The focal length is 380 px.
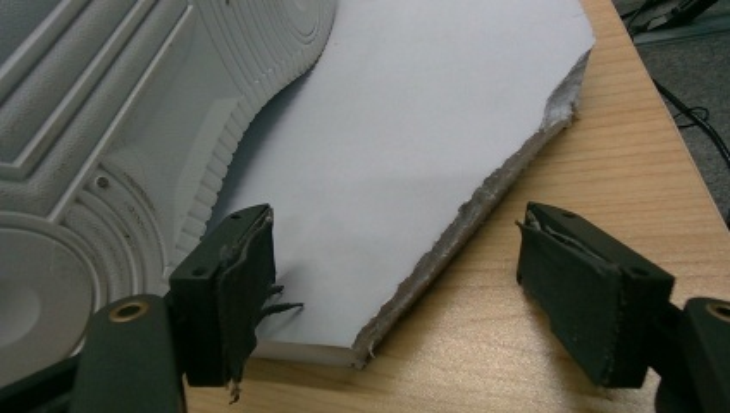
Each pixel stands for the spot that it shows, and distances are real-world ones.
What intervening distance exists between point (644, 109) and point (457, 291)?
0.308 feet

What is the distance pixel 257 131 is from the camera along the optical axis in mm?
164

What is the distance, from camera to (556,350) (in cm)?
9.4

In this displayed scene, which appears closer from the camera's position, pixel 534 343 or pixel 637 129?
pixel 534 343

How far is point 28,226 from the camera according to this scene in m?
0.076

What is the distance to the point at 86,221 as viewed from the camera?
0.283ft

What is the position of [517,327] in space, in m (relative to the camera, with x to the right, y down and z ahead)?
(0.041, 0.033, 0.100)

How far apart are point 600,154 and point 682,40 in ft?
4.177

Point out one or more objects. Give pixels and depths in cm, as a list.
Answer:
- desk (627, 188): 11.4 cm

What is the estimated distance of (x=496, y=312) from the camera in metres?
0.104

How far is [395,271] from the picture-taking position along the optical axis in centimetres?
10.0

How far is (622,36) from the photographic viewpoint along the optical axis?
0.156 metres

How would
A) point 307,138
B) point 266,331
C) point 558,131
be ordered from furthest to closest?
point 307,138 → point 558,131 → point 266,331

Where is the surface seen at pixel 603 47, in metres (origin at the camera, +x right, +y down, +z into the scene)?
(0.101, -0.067, 0.156)

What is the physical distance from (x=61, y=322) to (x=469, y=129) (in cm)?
12.1

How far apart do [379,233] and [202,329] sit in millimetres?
57

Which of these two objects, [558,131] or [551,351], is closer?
[551,351]

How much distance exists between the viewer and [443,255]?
0.345 feet
